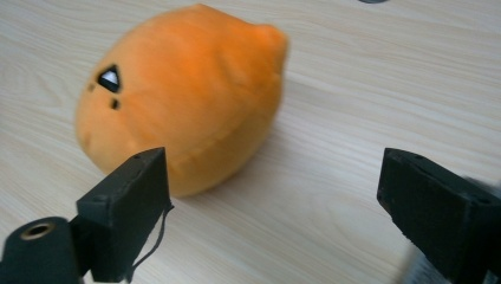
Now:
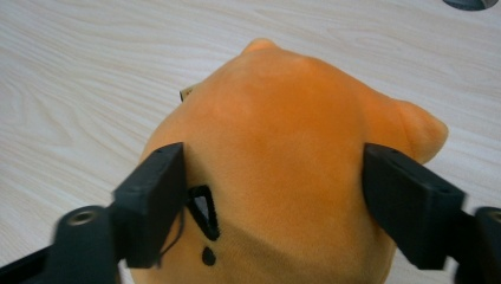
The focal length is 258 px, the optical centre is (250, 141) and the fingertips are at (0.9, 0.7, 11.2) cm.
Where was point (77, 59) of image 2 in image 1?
[72, 47]
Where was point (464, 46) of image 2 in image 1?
[366, 27]
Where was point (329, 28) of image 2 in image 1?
[266, 18]
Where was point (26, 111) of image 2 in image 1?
[28, 84]
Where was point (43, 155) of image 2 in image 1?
[37, 113]
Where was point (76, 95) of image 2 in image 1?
[68, 71]
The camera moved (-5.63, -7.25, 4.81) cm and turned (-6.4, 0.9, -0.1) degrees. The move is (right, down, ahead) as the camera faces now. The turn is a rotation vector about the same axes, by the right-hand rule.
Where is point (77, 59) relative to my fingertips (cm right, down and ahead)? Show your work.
In image 1: (72, 47)
Lens distortion: small
Without the rotation = (72, 47) rotated by (6.4, -0.9, 0.1) degrees = (57, 11)
Disparity in y = 11 - 59 = -48 px
Pixels from centre = 11 - 141 = -130 px
Depth = (focal length × move down - pixels from centre × move ahead) / disparity = (258 × (-7.25) - (-130) × 4.81) / (-48) = (-1870.5 - (-625.3)) / (-48) = -1245.2 / (-48) = 25.9 cm
Right of the camera ≈ -17.6 cm
Down from the camera ≈ -8.3 cm
From the fingertips = (right, down, depth) - fingertips = (-17.6, -8.3, 25.9) - (0.9, 0.7, 11.2) = (-18.5, -9.0, 14.7) cm
Is that point where the fingertips would close? no
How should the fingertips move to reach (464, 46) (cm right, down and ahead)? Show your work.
In image 1: (366, 27)
Lens distortion: small
Without the rotation = (366, 27) rotated by (6.4, -0.9, 0.1) degrees = (368, -8)
Disparity in x = 368 - 464 = -96 px
Pixels from centre = 368 - 250 = 118 px
Depth = (focal length × move right - pixels from centre × move ahead) / disparity = (258 × (-5.63) - 118 × 4.81) / (-96) = (-1452.54 - 567.58) / (-96) = -2020.12 / (-96) = 21.0 cm
Right of the camera ≈ 17.7 cm
Down from the camera ≈ -7.8 cm
From the fingertips = (right, down, depth) - fingertips = (17.7, -7.8, 21.0) - (0.9, 0.7, 11.2) = (16.8, -8.5, 9.8) cm
Is that point where the fingertips would close? no
